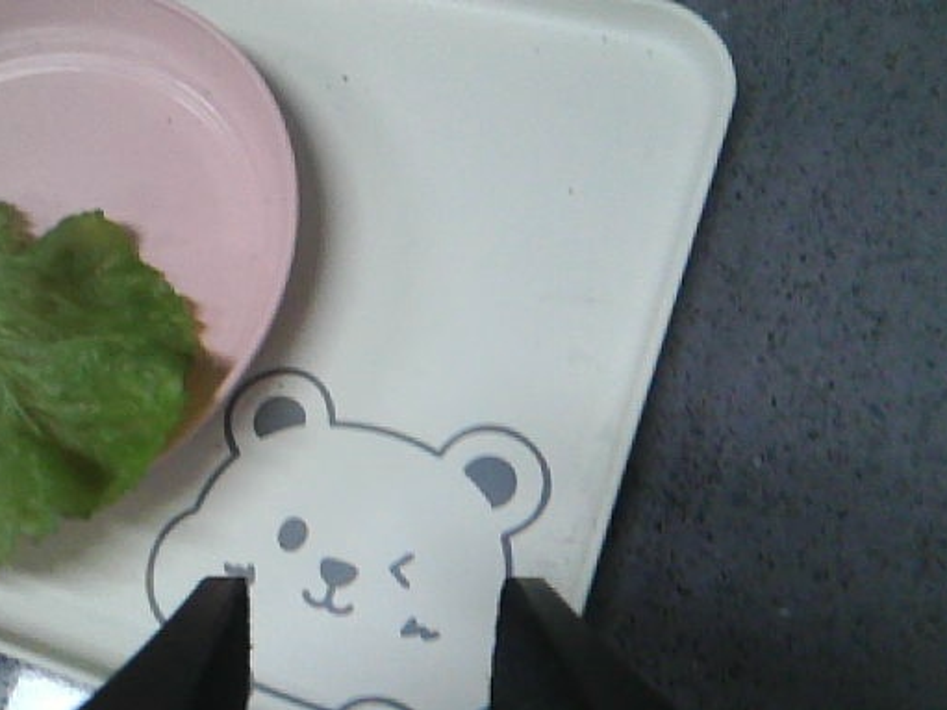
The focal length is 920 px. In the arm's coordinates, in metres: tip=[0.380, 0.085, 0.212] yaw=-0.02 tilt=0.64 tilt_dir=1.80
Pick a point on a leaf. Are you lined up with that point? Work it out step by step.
Leaf: at (8, 392)
Spot straight below the gripper: (458, 648)
Gap right in the picture: about -0.130 m
Gap up in the picture: about 0.071 m
Picture right, in the arm's axes = (cos(yaw), sin(yaw)) = (cos(-0.02), sin(-0.02)) = (1.000, -0.020)
Picture up, in the arm's axes = (-sin(yaw), cos(yaw)) = (0.020, 1.000)
Move = gap right * picture right + gap up * picture up = -0.130 * (1.000, -0.020) + 0.071 * (0.020, 1.000) = (-0.129, 0.074) m
New position = tip + move = (0.380, 0.085) + (-0.129, 0.074) = (0.251, 0.159) m
Length of the move = sqrt((-0.129)^2 + 0.074^2) = 0.149 m
Lined up (within 0.02 m)? 0.149 >= 0.02, so no
